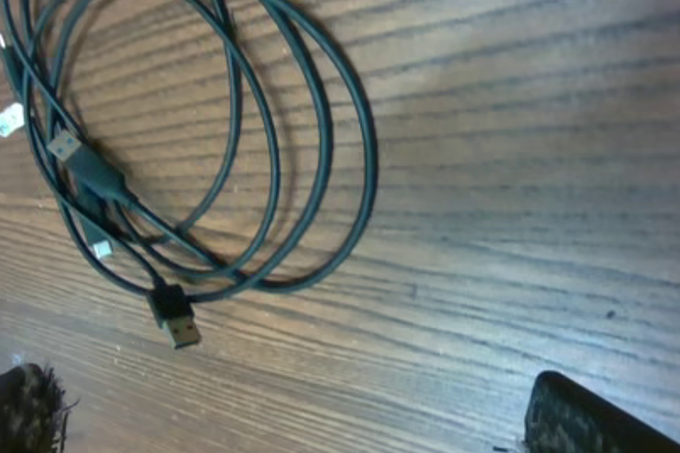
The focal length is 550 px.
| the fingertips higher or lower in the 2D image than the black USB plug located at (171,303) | lower |
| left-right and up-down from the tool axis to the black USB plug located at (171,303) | 5.8 centimeters to the left, 7.4 centimeters down |
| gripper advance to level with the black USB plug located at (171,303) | 13.0 centimeters |
